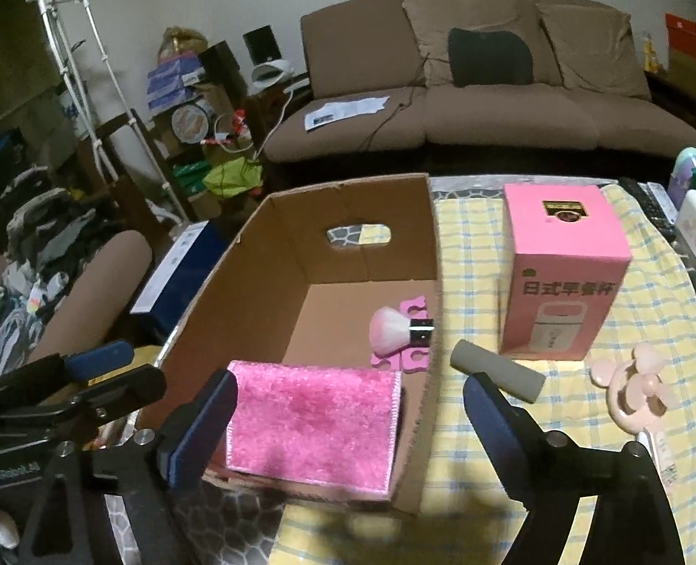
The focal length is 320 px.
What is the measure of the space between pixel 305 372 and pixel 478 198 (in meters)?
0.414

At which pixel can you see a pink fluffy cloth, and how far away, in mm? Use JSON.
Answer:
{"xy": [312, 421], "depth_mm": 252}

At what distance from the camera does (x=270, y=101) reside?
3.701 ft

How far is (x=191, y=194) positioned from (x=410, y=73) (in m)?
1.258

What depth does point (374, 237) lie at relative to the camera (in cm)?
48.8

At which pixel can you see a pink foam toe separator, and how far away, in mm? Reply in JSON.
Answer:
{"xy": [409, 360], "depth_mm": 310}

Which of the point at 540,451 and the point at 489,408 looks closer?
the point at 540,451

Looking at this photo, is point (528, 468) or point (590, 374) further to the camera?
point (590, 374)

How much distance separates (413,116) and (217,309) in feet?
3.119

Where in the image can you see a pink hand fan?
(634, 390)

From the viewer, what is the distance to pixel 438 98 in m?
1.004

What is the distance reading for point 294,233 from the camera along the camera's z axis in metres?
0.380

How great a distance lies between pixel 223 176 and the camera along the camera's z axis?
1.275 m

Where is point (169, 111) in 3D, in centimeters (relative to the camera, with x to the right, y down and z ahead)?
(-100.0, -95.4, 136.1)

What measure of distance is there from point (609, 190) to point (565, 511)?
554 mm

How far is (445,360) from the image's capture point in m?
0.312

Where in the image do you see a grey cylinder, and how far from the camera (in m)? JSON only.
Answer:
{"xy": [499, 370], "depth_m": 0.266}

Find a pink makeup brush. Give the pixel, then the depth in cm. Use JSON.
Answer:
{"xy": [391, 334], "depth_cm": 30.5}

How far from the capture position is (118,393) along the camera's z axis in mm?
103

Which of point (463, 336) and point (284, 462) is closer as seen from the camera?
point (284, 462)

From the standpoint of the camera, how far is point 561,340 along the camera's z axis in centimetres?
24.4

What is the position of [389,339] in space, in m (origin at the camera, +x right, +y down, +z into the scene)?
(0.041, 0.056, 0.306)

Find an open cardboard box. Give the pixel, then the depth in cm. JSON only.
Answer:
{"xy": [235, 283], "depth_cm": 29.3}
